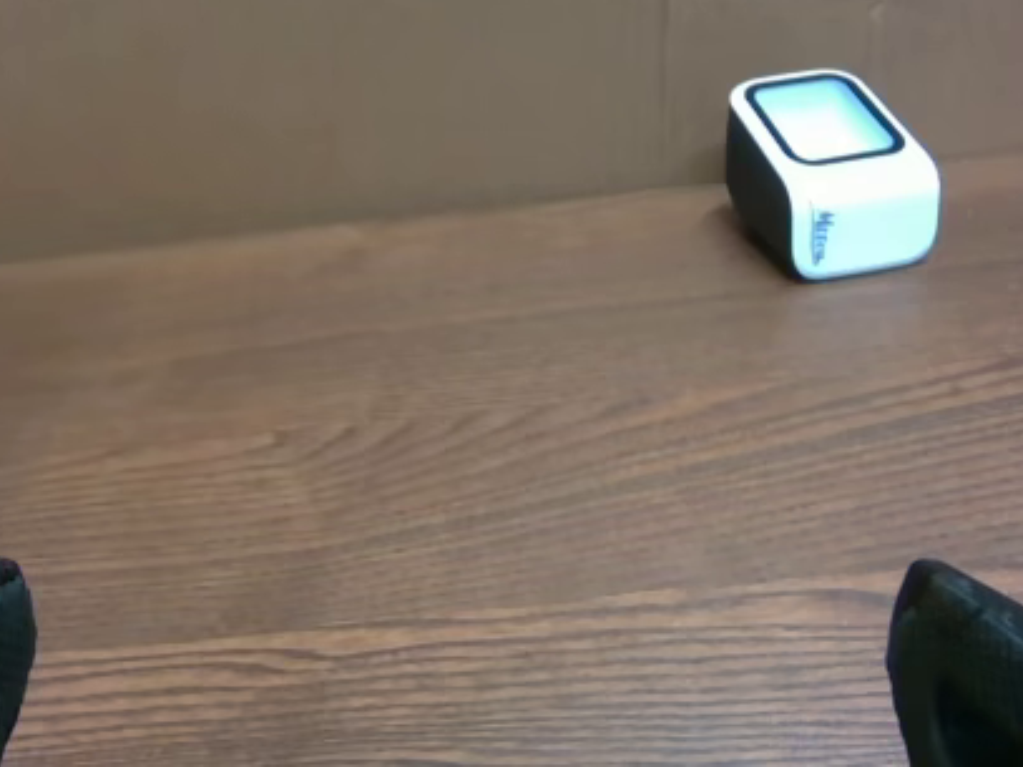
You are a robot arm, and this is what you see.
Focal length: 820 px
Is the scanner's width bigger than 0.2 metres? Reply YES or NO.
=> NO
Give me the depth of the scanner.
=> around 0.458 metres
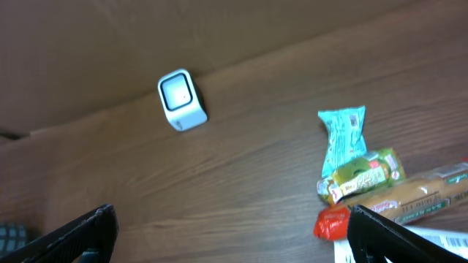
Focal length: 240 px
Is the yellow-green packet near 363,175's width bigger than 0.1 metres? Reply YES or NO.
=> NO
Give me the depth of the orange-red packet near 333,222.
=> around 0.353 metres
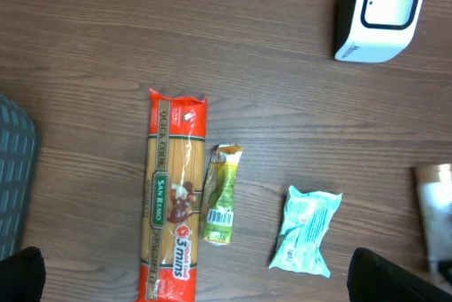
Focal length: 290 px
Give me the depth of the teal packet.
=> around 0.421 metres
